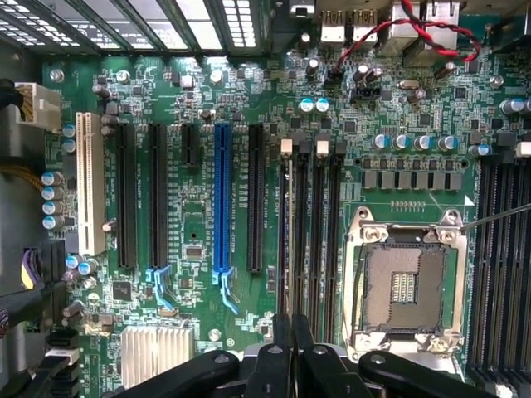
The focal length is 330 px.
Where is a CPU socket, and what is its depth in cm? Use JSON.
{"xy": [406, 287], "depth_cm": 20.8}
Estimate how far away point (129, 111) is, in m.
0.204
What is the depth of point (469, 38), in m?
0.187
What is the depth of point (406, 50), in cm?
19.0
